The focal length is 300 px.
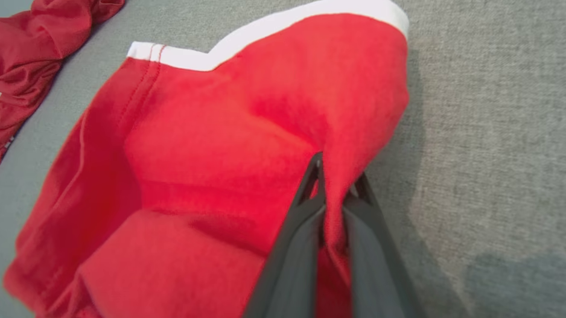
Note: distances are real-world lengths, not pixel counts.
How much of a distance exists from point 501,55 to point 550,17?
0.98 inches

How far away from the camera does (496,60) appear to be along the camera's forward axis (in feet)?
0.353

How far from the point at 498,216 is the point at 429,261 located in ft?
0.093

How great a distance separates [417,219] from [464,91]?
0.056 meters

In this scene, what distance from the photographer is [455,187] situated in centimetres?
10.4

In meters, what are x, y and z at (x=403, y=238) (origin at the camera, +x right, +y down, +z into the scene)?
(0.046, 0.030, 0.110)

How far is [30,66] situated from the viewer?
0.338 metres

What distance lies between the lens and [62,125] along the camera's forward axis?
30.5 cm

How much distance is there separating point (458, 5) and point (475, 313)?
12.8cm

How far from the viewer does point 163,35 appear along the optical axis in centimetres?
25.6

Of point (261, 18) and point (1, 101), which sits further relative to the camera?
point (1, 101)

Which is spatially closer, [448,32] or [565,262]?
[565,262]

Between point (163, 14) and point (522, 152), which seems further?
point (163, 14)

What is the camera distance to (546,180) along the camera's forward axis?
8.9cm

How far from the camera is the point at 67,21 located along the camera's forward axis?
0.334 meters

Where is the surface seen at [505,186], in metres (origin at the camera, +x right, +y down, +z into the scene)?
(0.078, 0.010, 0.095)

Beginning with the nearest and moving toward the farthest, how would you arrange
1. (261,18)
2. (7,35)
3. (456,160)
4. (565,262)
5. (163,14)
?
(565,262)
(456,160)
(261,18)
(163,14)
(7,35)

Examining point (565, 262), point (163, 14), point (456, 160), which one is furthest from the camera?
point (163, 14)

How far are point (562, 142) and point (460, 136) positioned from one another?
0.033 metres

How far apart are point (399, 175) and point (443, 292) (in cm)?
4.4

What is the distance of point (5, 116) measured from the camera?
36.8cm

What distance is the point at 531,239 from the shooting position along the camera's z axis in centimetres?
8.8

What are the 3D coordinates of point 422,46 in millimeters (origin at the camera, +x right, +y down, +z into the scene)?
(64, -52, 127)
